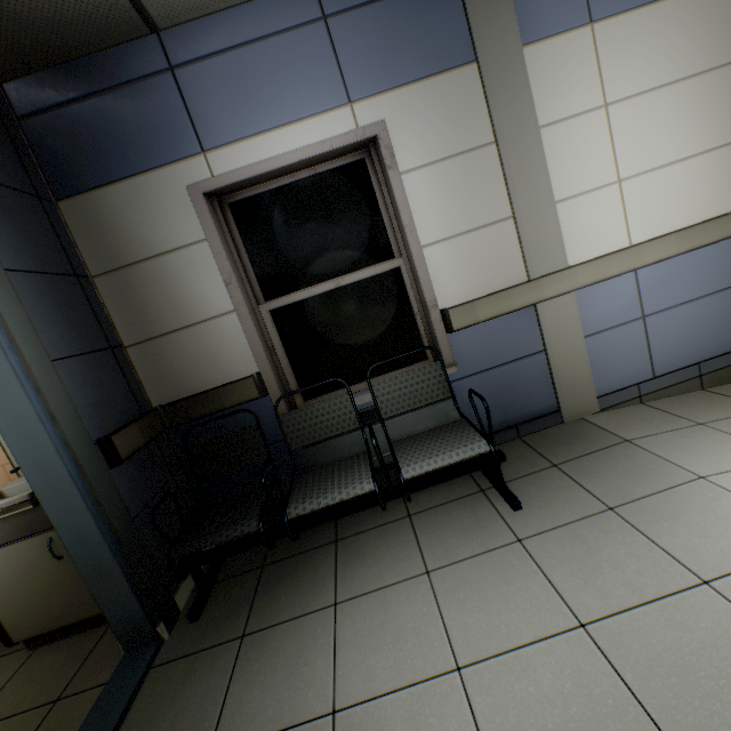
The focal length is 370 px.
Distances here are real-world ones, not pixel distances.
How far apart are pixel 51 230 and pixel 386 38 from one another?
2.40m

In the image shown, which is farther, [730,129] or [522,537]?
[730,129]

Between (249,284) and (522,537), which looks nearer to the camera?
(522,537)

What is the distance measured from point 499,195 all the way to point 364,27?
4.43ft

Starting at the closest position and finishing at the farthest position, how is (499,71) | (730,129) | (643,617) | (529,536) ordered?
(643,617), (529,536), (499,71), (730,129)

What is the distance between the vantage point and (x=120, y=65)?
88.3 inches

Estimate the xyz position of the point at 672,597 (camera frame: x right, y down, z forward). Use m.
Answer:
(1.16, 0.88, 1.39)

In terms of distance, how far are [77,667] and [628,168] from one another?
4.65 metres

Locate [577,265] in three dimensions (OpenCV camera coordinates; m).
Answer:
(1.51, -0.71, 2.61)

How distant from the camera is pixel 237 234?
8.57 ft

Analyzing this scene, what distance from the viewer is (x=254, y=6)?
223cm

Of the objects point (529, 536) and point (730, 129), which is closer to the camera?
point (529, 536)

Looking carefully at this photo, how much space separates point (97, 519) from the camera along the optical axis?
6.11ft

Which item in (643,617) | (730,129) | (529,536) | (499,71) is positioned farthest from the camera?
(730,129)

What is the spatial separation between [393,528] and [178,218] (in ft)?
8.04

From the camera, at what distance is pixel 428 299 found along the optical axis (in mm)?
2607

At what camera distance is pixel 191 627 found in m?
2.05

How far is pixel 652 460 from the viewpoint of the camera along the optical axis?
6.98 feet

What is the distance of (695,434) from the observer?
7.52ft

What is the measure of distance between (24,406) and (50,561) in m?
1.11

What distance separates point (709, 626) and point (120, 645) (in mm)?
2711

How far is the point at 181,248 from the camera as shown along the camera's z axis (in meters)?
2.45

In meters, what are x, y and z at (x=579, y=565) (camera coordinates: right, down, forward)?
(0.96, 0.90, 1.64)
